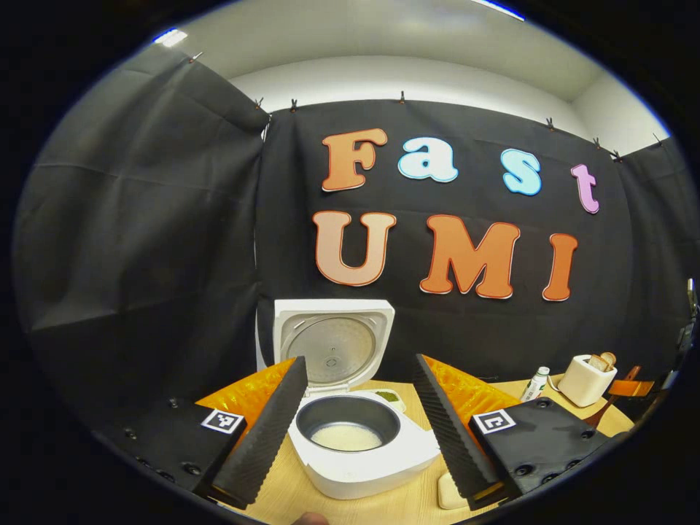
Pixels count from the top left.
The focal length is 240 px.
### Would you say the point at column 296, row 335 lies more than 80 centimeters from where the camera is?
nope

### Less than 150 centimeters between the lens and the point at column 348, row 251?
yep

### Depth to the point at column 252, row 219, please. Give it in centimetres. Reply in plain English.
95.1 centimeters from the camera.

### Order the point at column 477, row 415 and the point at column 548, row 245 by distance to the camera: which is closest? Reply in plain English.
The point at column 477, row 415, it seems.

